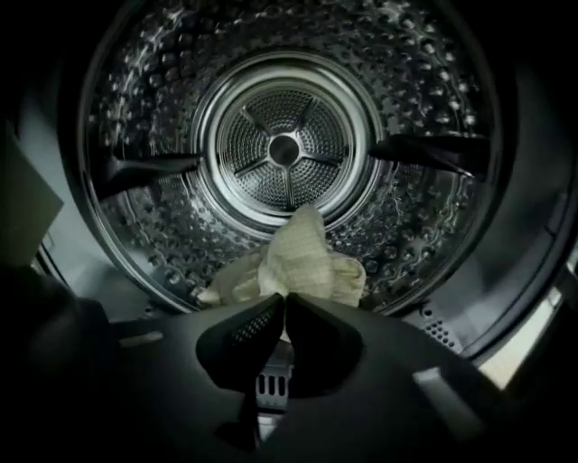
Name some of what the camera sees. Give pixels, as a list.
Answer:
- drum (163, 243)
- pale cloth (298, 262)

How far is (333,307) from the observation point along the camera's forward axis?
77 mm

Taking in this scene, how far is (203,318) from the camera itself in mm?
59
